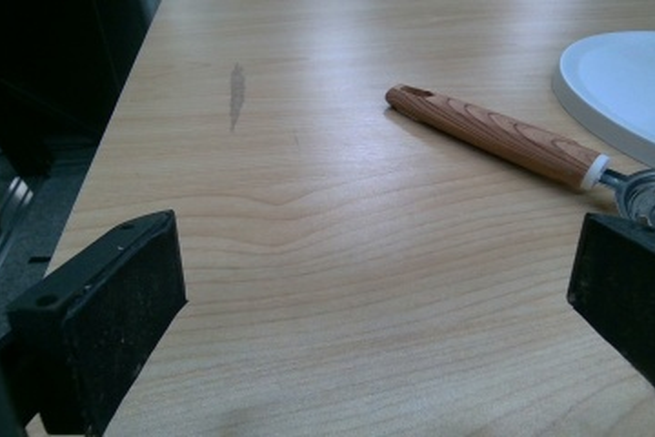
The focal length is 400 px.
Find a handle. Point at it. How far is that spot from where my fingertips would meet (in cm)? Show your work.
Where the fingertips would meet: pixel (368, 244), depth ≈ 11.4 cm
Handle: pixel (544, 152), depth ≈ 18.4 cm
Ahead = object depth - fingertip depth = 18.4 - 11.4 = 7.0 cm
Right of the fingertips ≈ 8.9 cm
Down from the fingertips ≈ -3.9 cm
Distance = √(ahead² + right² + down²) = √(7.0² + 8.9² + (-3.9)²) = 12.0 cm
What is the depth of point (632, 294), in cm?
7.4
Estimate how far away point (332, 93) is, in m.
0.256
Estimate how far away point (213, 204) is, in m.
0.179
